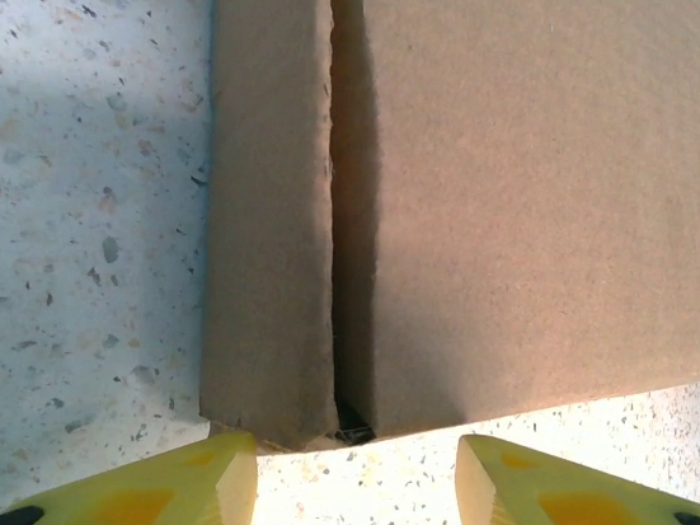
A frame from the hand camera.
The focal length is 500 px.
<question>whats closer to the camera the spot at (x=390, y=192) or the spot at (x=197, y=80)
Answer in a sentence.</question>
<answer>Between the spot at (x=390, y=192) and the spot at (x=197, y=80), the one more in the foreground is the spot at (x=390, y=192).</answer>
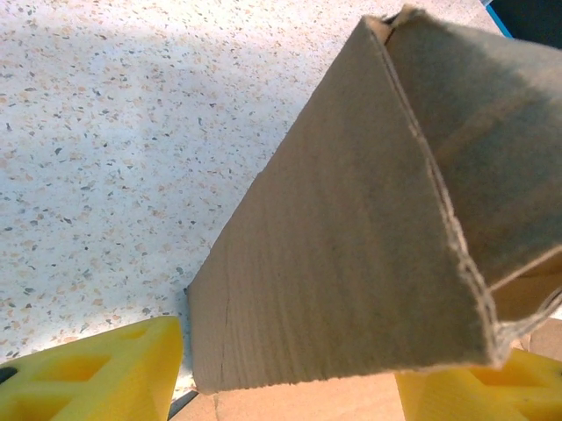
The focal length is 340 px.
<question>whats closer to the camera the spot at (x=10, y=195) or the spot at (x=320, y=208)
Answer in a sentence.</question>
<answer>Between the spot at (x=10, y=195) and the spot at (x=320, y=208), the one more in the foreground is the spot at (x=320, y=208).</answer>
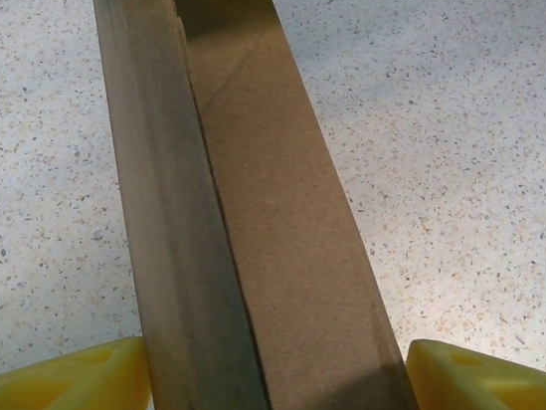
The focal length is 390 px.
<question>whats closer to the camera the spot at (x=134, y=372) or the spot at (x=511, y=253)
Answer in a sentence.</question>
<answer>Between the spot at (x=134, y=372) and the spot at (x=511, y=253), the one more in the foreground is the spot at (x=134, y=372).</answer>
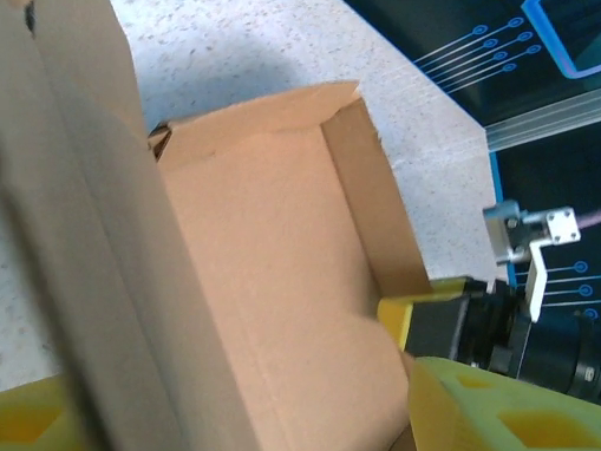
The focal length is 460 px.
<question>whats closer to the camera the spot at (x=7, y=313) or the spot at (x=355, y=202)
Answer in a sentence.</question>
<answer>Between the spot at (x=7, y=313) and the spot at (x=355, y=202), the one more in the foreground is the spot at (x=7, y=313).</answer>
